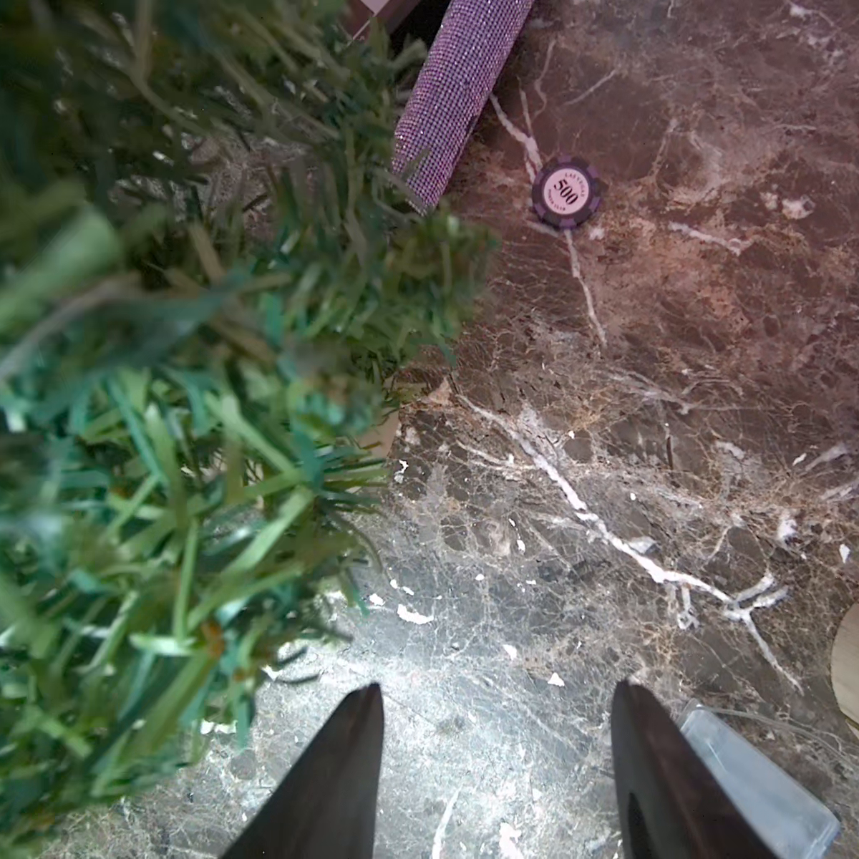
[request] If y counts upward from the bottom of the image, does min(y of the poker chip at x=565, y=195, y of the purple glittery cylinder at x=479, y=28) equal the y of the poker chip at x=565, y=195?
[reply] yes
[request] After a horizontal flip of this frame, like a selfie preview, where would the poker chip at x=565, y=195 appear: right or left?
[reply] left
